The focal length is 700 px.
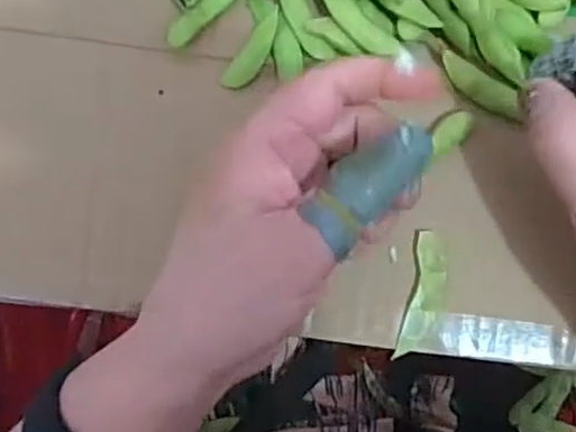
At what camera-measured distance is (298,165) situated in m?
0.252

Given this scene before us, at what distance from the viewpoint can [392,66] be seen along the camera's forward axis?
0.253 metres

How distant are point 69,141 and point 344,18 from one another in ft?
0.429

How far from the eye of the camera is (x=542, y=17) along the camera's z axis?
0.995ft

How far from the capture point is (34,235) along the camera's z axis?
310mm

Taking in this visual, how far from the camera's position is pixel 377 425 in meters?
0.495

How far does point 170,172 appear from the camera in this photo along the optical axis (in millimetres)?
316

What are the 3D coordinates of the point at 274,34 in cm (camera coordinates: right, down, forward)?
(-0.6, -7.9, 30.7)

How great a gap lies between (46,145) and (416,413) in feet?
1.156

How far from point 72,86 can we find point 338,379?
33.5 centimetres

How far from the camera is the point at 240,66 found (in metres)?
0.308

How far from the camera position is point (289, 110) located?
0.809 ft

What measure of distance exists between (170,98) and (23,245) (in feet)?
0.296

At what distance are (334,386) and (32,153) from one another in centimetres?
32.2

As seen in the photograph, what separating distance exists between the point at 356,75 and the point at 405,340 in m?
0.117

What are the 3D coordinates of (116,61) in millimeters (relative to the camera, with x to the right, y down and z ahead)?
(-75, -68, 312)

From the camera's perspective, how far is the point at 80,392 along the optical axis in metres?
0.262

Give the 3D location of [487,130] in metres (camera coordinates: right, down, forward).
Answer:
(0.087, -0.037, 0.301)
